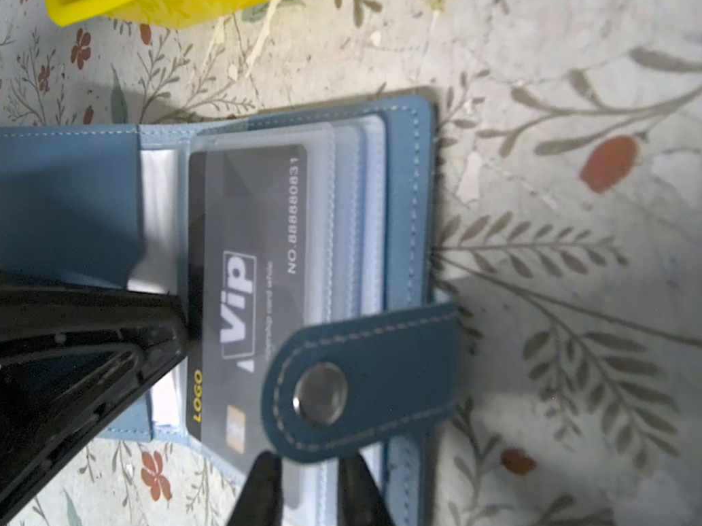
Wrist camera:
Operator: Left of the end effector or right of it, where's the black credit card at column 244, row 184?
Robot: Left.
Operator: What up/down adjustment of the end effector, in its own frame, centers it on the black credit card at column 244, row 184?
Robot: Up 0.042 m.
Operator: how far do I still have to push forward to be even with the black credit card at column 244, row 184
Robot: About 0.047 m.
